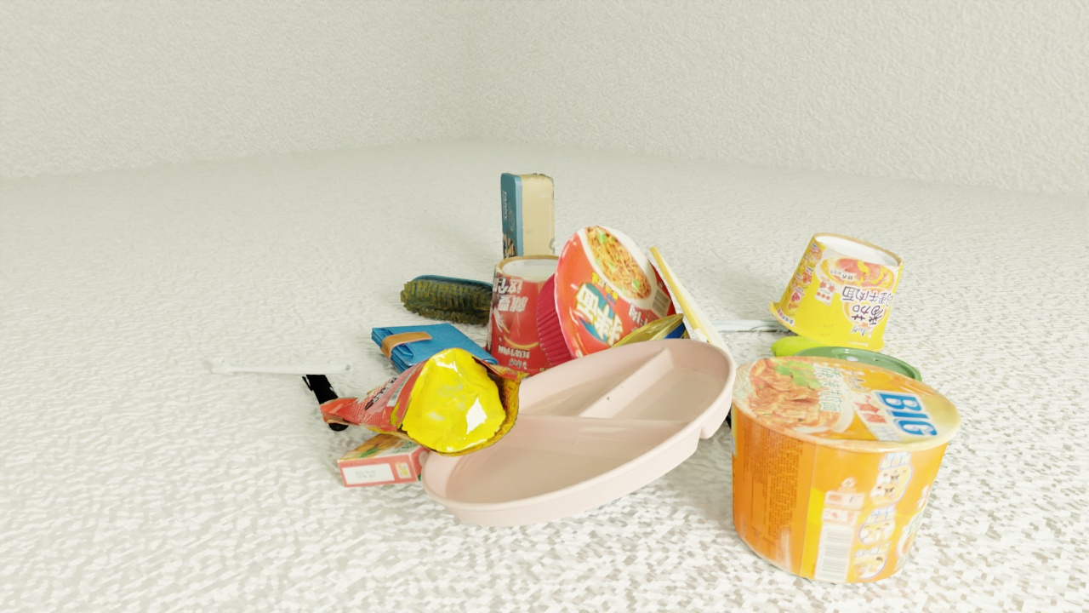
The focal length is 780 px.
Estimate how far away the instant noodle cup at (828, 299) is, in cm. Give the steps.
Opposite edges: (769, 304), (884, 332)
Physical size parallel to the image plane ≈ 14.3 cm
Size in the image = √((884 - 769)² + (332 - 304)²) = 118 px
Depth = focal length · physical size / size in the image = 780 · 14.3 / 118 = 94.5 cm
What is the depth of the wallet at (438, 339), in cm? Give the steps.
Opposite edges: (371, 330), (497, 363)
Physical size parallel to the image plane ≈ 14.3 cm
Size in the image = √((497 - 371)² + (363 - 330)²) = 130 px
Depth = focal length · physical size / size in the image = 780 · 14.3 / 130 = 85.8 cm
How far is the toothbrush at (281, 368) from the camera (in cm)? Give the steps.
Opposite edges: (209, 366), (351, 367)
Physical size parallel to the image plane ≈ 14.6 cm
Size in the image = √((351 - 209)² + (367 - 366)²) = 142 px
Depth = focal length · physical size / size in the image = 780 · 14.6 / 142 = 80.2 cm
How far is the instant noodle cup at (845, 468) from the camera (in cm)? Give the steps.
Opposite edges: (731, 425), (960, 425)
Physical size parallel to the image plane ≈ 16.1 cm
Size in the image = 960 - 731 = 229 px
Depth = focal length · physical size / size in the image = 780 · 16.1 / 229 = 54.8 cm
